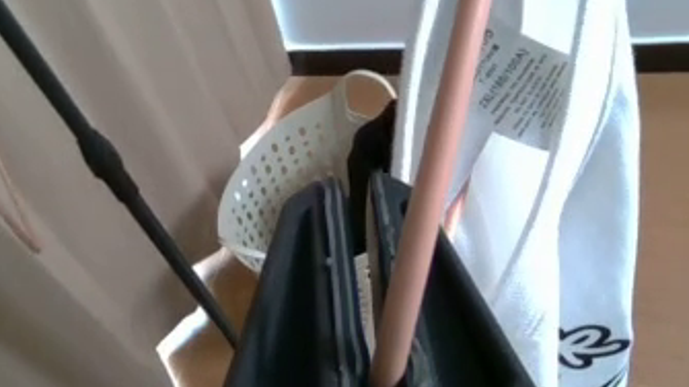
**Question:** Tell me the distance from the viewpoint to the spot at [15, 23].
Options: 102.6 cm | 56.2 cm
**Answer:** 56.2 cm

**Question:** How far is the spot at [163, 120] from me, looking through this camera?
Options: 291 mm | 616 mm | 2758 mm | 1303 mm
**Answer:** 1303 mm

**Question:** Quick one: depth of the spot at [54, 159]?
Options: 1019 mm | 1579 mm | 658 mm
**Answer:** 1019 mm

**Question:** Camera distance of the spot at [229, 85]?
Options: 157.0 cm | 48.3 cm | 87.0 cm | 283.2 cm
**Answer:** 157.0 cm

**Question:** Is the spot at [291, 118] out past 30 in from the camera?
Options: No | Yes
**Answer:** Yes

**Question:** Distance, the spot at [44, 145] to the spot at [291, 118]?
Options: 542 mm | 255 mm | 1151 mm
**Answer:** 542 mm

